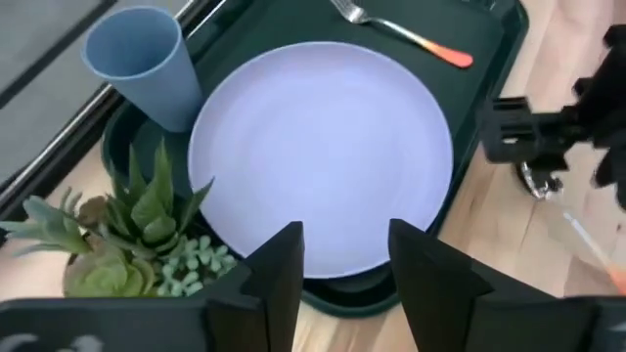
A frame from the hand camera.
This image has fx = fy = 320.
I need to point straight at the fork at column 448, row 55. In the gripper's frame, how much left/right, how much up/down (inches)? 5.9 inches right, then 2.6 inches up
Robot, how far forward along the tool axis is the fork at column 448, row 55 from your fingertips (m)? 0.319 metres
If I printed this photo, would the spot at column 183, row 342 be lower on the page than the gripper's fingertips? yes
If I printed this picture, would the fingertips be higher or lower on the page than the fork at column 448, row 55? lower
